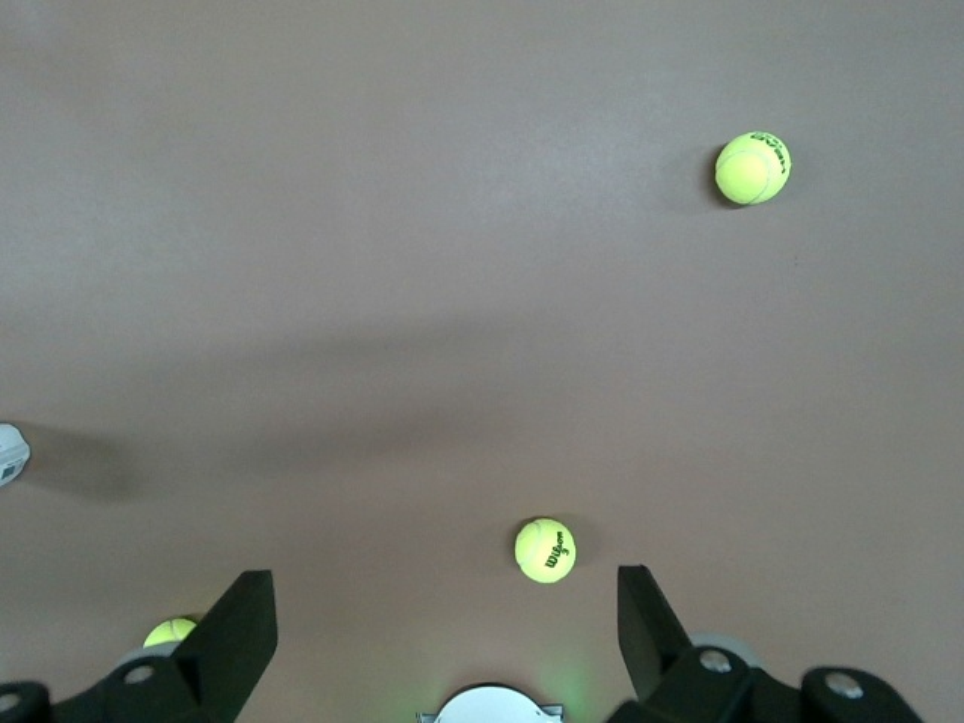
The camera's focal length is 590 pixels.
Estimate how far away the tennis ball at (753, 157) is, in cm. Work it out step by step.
Real span ≈ 6.7 cm
Opposite edges: (753, 131), (753, 204)
Span in the image = 204 − 131 = 73 px
Depth = focal length × real span / span in the image = 590 × 6.7 / 73 = 54.2 cm
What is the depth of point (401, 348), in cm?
64.2
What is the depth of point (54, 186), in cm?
60.7
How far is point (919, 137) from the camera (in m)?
0.58
